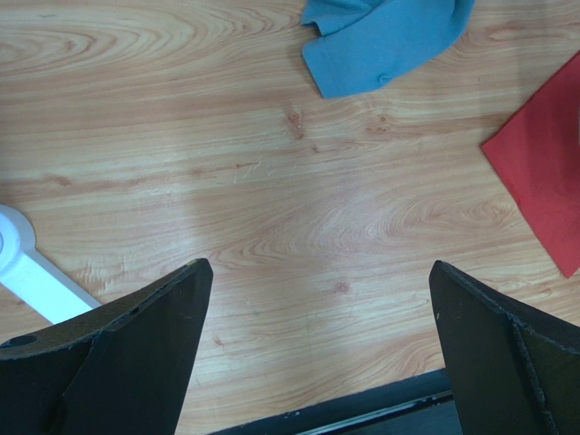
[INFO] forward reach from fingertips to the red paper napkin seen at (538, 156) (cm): 27
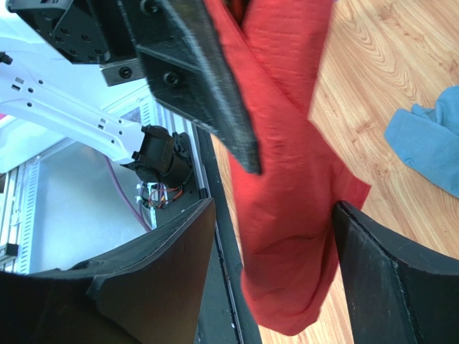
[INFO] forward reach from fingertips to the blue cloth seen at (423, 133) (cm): 25
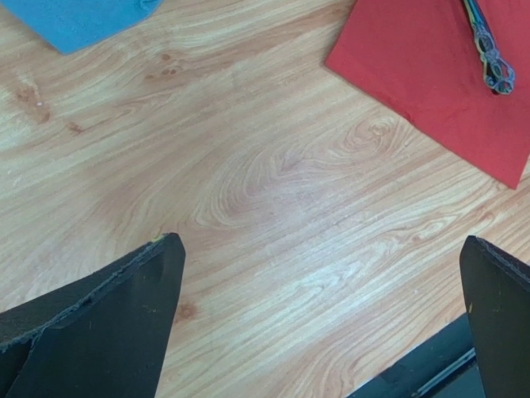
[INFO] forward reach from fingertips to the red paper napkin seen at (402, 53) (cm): 27
